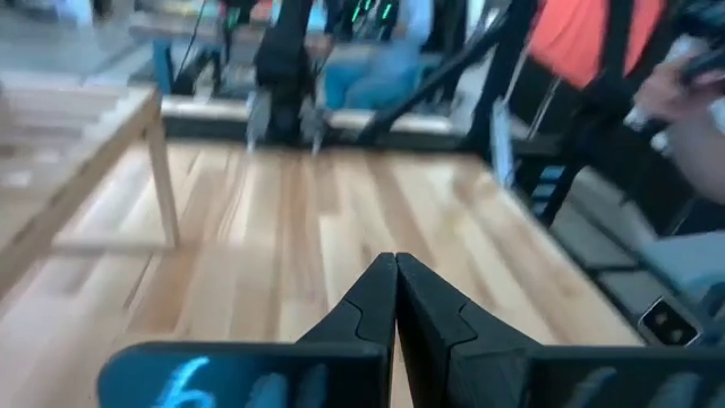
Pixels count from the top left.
distance from the shelf leg located at (165, 187) to the spot at (205, 253) is roughly 8.2 centimeters
In the real scene, the spot at (465, 141) and the spot at (559, 52) are separated by 329.8 centimeters, point to point.
Along the camera's viewing axis, the spot at (205, 253) is 39.2 centimeters out.
Of the spot at (590, 196) and the shelf leg located at (165, 187), the one farther from the camera is the spot at (590, 196).
The estimated depth of the spot at (182, 290) from the camera is 34.7 centimeters.
Between the spot at (465, 141) and the spot at (559, 52), the one that lies farther from the camera is the spot at (559, 52).
The scene depth at the spot at (333, 197) is 52.2 centimeters.
